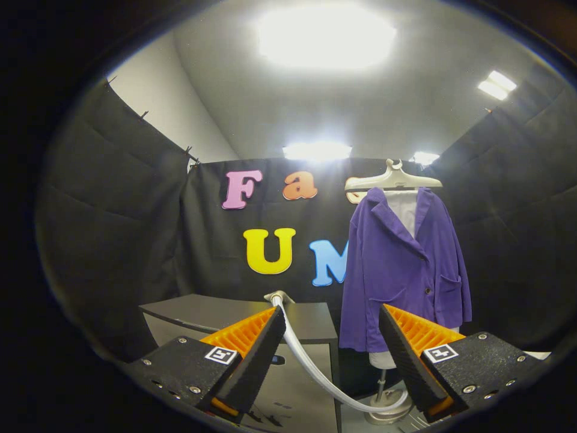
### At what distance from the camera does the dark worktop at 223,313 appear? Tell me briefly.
50.0 centimeters or so.

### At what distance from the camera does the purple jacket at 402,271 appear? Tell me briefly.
47.8 centimeters or so.

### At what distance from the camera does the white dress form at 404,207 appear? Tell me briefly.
56.7 centimeters or so.

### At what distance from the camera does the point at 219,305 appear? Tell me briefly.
59.0 centimeters or so.

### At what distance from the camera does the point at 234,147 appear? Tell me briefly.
317.3 centimeters or so.

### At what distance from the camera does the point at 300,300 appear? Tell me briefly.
97.5 centimeters or so.

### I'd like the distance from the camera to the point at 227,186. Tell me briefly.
Looks like 131.6 centimeters.

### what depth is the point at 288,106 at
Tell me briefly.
I'd say 218.8 centimeters.

